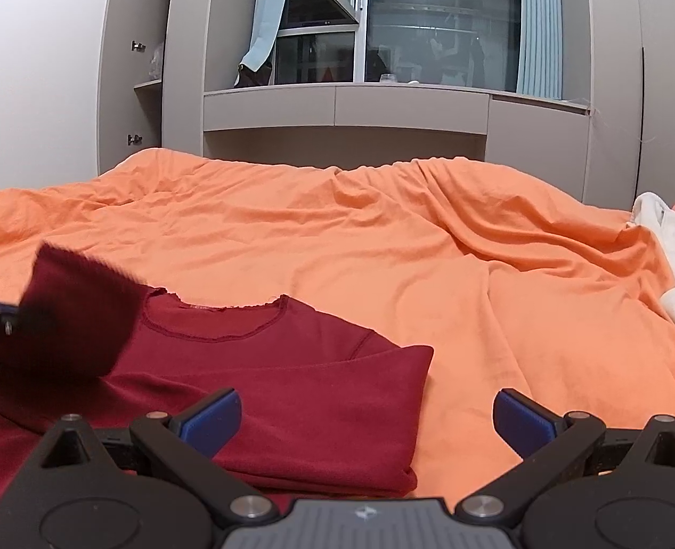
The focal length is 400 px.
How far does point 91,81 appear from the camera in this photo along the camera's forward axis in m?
1.628

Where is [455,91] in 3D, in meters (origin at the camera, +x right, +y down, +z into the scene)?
(0.495, -0.804, 1.533)

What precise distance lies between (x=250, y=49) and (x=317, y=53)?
0.581 meters

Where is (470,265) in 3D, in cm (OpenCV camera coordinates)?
(21.7, -1.7, 62.2)

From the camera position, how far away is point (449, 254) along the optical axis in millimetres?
696

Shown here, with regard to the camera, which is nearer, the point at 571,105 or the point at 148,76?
the point at 571,105

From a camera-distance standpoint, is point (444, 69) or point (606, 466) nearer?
point (606, 466)

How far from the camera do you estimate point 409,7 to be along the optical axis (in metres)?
2.190

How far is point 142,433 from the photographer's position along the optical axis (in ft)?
0.256

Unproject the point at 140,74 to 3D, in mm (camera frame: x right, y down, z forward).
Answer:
(-1202, -1208, 1944)

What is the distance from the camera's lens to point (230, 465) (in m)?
0.192

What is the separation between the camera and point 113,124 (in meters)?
1.859

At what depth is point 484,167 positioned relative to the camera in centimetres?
77.6

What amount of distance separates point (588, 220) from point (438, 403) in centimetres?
54.0

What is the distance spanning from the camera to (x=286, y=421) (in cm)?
23.8

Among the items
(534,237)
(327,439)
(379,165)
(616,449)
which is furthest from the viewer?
(379,165)

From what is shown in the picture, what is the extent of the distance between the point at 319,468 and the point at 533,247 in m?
0.597

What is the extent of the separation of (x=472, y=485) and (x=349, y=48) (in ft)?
8.573

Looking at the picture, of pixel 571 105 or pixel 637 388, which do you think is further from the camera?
pixel 571 105

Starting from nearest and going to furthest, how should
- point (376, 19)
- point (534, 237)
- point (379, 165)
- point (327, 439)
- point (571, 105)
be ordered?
point (327, 439) → point (534, 237) → point (571, 105) → point (379, 165) → point (376, 19)

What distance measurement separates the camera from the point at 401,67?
7.653 feet

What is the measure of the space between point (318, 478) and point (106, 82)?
7.632 feet

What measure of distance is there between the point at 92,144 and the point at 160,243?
5.150 ft
